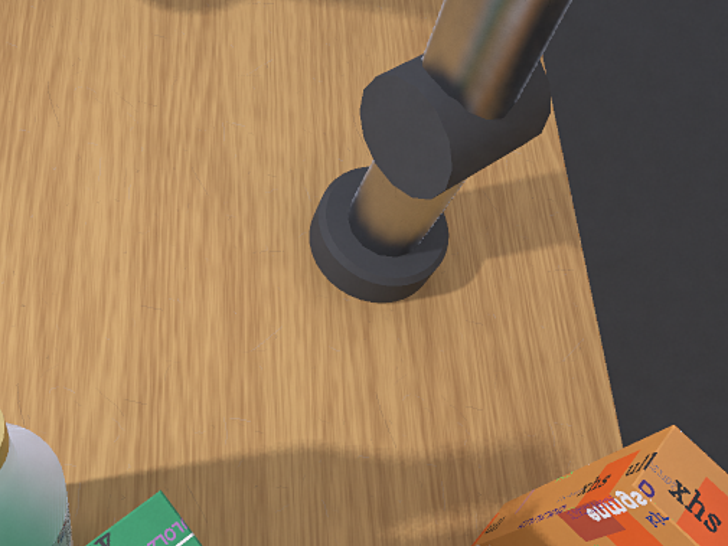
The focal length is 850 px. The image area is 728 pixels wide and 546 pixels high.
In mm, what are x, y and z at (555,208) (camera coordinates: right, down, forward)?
(146, -49, 651)

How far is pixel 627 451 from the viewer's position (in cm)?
40.6

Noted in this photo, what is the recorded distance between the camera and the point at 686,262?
1554mm

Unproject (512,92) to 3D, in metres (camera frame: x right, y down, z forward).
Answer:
(0.072, -0.087, 0.415)

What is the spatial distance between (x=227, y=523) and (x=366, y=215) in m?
0.20

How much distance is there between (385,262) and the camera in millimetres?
545

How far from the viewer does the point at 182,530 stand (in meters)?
0.26

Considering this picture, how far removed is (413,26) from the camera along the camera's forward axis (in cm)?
69.3

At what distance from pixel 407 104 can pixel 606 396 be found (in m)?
0.28

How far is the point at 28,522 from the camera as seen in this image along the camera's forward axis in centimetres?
30.6

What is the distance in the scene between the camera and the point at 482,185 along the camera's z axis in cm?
64.1

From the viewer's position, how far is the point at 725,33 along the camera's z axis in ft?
6.15

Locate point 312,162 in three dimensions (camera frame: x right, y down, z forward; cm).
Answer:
(-3.7, -8.0, 60.7)

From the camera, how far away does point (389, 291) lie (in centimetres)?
55.1
